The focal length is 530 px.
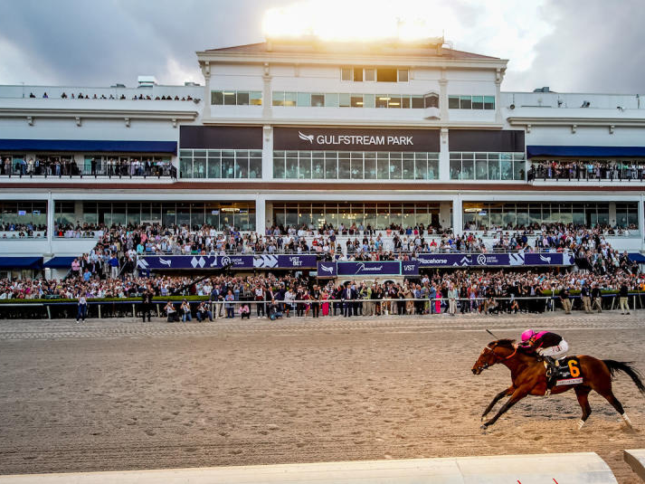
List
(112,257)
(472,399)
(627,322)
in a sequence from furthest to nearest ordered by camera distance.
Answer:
1. (112,257)
2. (627,322)
3. (472,399)

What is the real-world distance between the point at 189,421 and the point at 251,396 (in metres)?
1.63

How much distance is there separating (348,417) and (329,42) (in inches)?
1447

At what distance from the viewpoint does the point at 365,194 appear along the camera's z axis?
37784 millimetres

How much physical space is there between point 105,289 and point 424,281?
1527 centimetres

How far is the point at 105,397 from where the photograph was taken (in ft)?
32.5

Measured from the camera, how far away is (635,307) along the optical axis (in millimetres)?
25609

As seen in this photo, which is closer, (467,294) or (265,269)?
(467,294)

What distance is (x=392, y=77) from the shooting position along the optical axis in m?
39.8

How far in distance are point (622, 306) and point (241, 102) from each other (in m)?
28.1

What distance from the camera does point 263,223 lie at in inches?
1445

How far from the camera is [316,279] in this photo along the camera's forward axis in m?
30.1

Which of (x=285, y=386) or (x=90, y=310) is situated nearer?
(x=285, y=386)

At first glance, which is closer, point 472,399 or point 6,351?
point 472,399

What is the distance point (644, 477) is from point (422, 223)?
3755 centimetres

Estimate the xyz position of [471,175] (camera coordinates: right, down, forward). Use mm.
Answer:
(11277, -5054, 39607)

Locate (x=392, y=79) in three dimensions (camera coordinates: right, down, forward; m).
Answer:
(5.27, -12.30, 39.77)

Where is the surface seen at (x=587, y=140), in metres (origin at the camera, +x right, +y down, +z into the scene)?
(20.71, -7.91, 40.78)

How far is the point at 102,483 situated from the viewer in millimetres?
2634

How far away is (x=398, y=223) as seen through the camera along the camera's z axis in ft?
129

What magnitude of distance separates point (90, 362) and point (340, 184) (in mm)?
26883

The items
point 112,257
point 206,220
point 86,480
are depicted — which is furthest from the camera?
point 206,220

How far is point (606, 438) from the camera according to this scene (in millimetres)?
7410
